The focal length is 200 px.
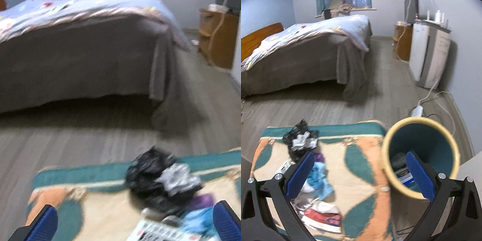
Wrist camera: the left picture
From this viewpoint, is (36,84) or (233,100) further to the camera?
(233,100)

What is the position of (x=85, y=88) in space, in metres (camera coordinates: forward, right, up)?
(0.864, -0.153, 0.143)

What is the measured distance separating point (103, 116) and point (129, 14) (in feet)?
1.630

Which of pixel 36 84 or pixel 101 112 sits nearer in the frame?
pixel 36 84

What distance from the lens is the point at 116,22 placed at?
718mm

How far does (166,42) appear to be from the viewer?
0.702 meters

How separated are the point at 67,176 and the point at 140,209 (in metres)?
0.164

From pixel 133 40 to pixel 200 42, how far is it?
52.92 inches

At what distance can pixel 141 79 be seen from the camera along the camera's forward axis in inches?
31.19

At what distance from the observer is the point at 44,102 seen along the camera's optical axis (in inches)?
37.05

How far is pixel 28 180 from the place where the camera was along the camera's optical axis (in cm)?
68.7

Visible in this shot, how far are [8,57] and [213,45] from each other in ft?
4.795

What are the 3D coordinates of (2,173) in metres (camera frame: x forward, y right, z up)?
(0.724, -0.517, -0.205)

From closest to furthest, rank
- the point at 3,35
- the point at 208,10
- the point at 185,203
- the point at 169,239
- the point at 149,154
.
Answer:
1. the point at 169,239
2. the point at 185,203
3. the point at 149,154
4. the point at 3,35
5. the point at 208,10

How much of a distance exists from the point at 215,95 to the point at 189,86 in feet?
0.605

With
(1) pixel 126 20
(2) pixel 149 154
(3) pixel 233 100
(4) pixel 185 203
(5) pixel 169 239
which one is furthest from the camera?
(3) pixel 233 100

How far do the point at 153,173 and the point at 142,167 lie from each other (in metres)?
0.028

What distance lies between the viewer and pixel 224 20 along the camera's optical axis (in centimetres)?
127.6

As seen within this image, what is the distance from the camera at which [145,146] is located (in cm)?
78.9

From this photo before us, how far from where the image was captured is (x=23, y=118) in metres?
1.040

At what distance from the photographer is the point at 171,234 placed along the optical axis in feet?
0.798

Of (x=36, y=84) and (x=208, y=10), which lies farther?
(x=208, y=10)

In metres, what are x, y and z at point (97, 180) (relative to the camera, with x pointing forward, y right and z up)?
(0.372, -0.046, -0.115)
